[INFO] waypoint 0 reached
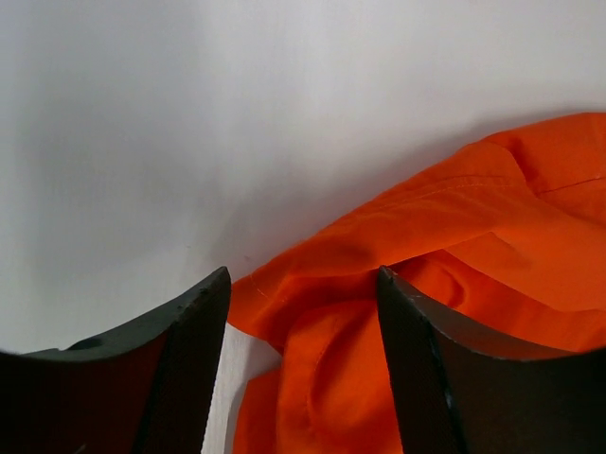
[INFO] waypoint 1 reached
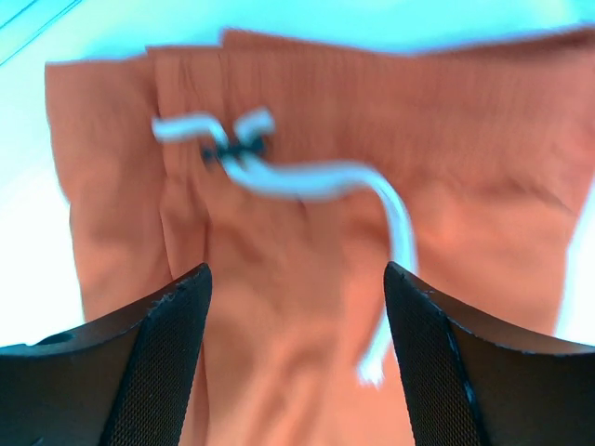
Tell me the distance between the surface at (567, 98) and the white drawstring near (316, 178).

Between the surface at (567, 98) and the white drawstring near (316, 178), the distance is 6 inches.

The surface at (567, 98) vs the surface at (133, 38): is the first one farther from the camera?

Yes

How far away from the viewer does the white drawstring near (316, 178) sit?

From the lens, the white drawstring near (316, 178) is about 7 inches away.

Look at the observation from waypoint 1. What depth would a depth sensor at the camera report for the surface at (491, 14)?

The camera sees the surface at (491, 14) at a depth of 7 inches.

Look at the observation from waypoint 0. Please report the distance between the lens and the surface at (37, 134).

The surface at (37, 134) has a depth from the camera of 6 inches.

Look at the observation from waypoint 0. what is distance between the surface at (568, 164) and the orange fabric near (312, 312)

In the real scene, the surface at (568, 164) and the orange fabric near (312, 312) are separated by 7 inches, point to point.

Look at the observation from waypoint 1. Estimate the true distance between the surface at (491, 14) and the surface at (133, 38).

The surface at (491, 14) and the surface at (133, 38) are 7 inches apart.

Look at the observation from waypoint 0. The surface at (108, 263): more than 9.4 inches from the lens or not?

No

